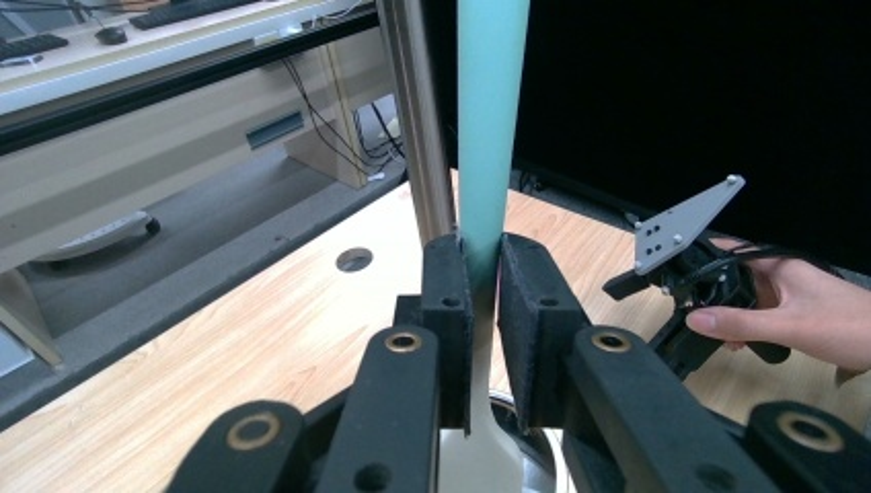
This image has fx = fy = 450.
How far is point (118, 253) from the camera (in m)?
1.763
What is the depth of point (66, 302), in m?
1.557
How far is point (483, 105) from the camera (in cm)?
8.1
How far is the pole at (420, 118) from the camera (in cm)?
17.5
